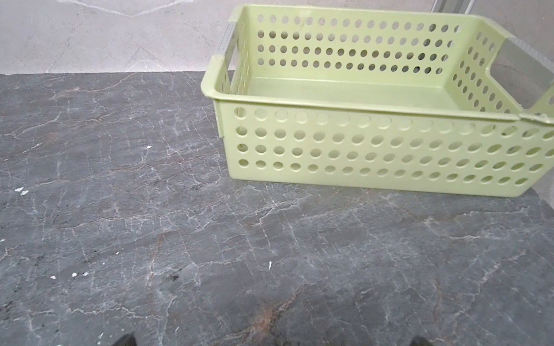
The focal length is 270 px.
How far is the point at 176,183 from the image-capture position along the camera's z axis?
0.809 feet

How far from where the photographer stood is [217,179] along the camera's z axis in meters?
0.25

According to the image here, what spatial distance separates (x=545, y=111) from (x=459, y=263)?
151 mm

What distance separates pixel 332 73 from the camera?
1.243 feet

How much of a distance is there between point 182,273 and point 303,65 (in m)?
0.29

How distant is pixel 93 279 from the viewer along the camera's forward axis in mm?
182

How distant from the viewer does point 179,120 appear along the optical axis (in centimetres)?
31.4

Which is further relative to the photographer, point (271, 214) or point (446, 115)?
point (271, 214)

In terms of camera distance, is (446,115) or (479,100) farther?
(479,100)

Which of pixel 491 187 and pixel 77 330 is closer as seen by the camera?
pixel 77 330

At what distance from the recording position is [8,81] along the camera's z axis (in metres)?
0.36

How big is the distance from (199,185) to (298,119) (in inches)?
4.28

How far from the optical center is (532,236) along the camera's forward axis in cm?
22.2

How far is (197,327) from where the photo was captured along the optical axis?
16.3 cm

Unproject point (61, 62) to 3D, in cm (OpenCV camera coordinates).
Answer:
(-31.4, -15.0, 40.2)

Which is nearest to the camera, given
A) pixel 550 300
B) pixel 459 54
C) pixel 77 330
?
pixel 77 330

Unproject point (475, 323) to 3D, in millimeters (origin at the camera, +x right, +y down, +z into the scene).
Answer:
(130, 93, 172)

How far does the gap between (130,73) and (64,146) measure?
15.1cm

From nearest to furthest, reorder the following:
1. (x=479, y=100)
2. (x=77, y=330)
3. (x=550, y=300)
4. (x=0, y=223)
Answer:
(x=77, y=330) → (x=550, y=300) → (x=0, y=223) → (x=479, y=100)

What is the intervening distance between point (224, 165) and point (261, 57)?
17.2cm

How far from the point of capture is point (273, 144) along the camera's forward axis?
0.715 feet

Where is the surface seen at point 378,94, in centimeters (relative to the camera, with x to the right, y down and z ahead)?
(13.3, -9.6, 36.6)

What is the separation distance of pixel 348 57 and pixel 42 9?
15.81 inches
